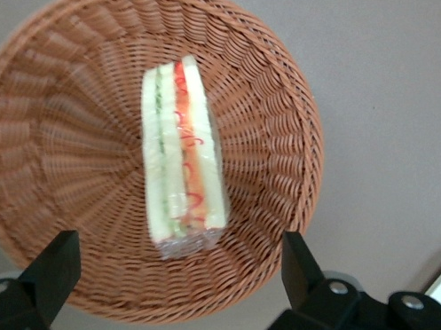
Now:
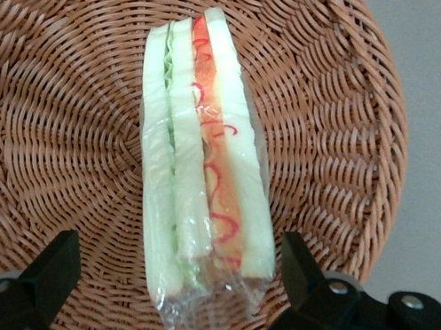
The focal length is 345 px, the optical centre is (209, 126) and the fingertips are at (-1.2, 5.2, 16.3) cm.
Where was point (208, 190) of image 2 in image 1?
[185, 179]
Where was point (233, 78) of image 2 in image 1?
[201, 107]
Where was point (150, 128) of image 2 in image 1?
[148, 142]
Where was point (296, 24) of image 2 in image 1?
[247, 63]
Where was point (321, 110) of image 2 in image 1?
[270, 121]
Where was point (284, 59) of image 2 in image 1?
[241, 86]
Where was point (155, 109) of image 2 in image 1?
[151, 129]
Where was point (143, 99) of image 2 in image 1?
[142, 122]
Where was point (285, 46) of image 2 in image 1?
[241, 77]
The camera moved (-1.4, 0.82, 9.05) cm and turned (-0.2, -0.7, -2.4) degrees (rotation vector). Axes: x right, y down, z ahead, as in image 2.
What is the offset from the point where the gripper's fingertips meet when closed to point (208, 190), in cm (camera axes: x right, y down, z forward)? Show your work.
Match in image 1: (185, 179)
Lens distortion: small
With the camera's turn undone = (185, 179) rotated by (0.2, 0.7, 2.4) degrees = (187, 177)
Disparity in x = 187 − 208 = -21 px
Pixels from centre = 187 − 209 = -22 px
Depth = (focal length × move right − pixels from centre × move ahead) / disparity = (345 × (-1.4) − (-22) × 9.05) / (-21) = (-483 − (-199.1)) / (-21) = -283.9 / (-21) = 13.5 cm
Right of the camera = (x − centre x) × depth / focal length = (208 − 209) × 13.5 / 345 = 0.0 cm
Down from the camera = (y − centre y) × depth / focal length = (190 − 126) × 13.5 / 345 = 2.5 cm
Offset = (right, down, depth) − fingertips = (0.0, 2.5, 13.5) − (-1.2, 5.2, 16.3) = (1.2, -2.7, -2.8) cm
Would closing now pinch that exact spot? no
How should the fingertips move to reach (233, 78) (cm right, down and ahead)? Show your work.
Match in image 1: (201, 107)
Lens distortion: small
With the camera's turn undone = (201, 107) rotated by (0.2, 0.7, 2.4) degrees = (206, 106)
Disparity in y = 106 − 78 = 28 px
Pixels from centre = 106 − 126 = -20 px
Depth = (focal length × move down − pixels from centre × move ahead) / disparity = (345 × 0.82 − (-20) × 9.05) / 28 = (282.9 − (-181)) / 28 = 463.9 / 28 = 16.6 cm
Right of the camera = (x − centre x) × depth / focal length = (233 − 209) × 16.6 / 345 = 1.2 cm
Down from the camera = (y − centre y) × depth / focal length = (78 − 126) × 16.6 / 345 = -2.3 cm
Offset = (right, down, depth) − fingertips = (1.2, -2.3, 16.6) − (-1.2, 5.2, 16.3) = (2.4, -7.5, 0.3) cm
Would closing now pinch that exact spot? no
